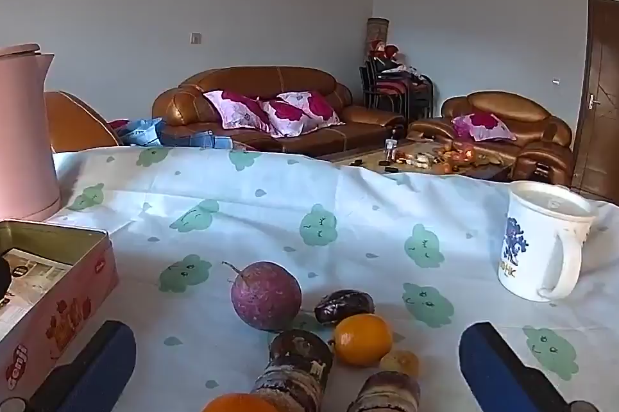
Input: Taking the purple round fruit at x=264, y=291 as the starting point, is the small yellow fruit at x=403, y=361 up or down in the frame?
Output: down
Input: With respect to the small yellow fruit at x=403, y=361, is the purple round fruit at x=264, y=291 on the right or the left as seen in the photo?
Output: left
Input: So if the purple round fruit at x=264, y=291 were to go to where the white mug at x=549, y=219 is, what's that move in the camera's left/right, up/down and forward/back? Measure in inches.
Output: 9.5 in to the right; 1.9 in up; 1.0 in forward
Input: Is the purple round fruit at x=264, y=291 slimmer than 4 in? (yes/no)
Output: yes
